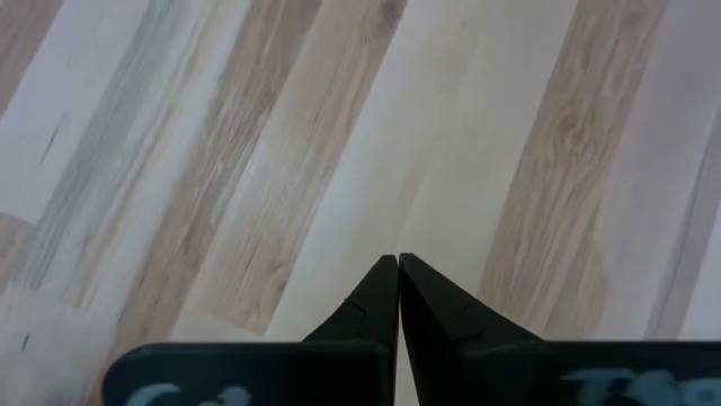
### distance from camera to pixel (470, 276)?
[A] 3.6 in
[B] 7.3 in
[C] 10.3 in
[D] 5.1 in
B

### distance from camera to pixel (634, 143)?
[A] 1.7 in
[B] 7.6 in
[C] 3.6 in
B

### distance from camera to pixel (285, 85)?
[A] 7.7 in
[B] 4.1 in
A

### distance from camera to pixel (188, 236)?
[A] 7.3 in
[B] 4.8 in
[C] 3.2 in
A

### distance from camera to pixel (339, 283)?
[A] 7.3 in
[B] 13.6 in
A

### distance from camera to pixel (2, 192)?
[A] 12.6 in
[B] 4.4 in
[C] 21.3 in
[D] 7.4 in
D

